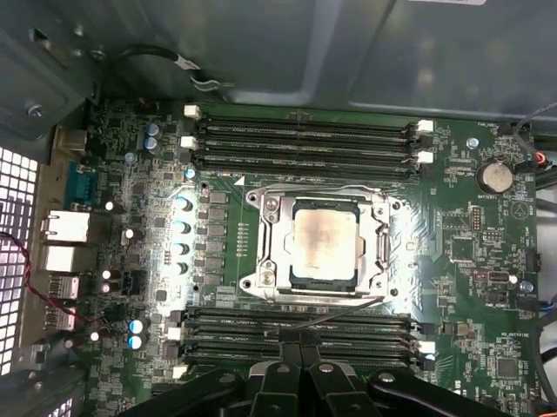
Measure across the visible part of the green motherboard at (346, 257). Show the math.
True span ~ 28.4 cm
Edges: (99, 258), (534, 257)
Span in the image = sqrt((534 - 99)**2 + (258 - 257)**2) = 435 px
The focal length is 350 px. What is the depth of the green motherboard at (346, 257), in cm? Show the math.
Distance from the camera = focal length * true span / span in the image = 350 * 28.4 / 435 = 22.9 cm
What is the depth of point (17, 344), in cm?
18.0
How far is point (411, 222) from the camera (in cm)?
22.8
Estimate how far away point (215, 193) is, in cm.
22.2
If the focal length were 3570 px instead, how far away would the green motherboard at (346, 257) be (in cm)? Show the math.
Distance from the camera = focal length * true span / span in the image = 3570 * 28.4 / 435 = 233.1 cm
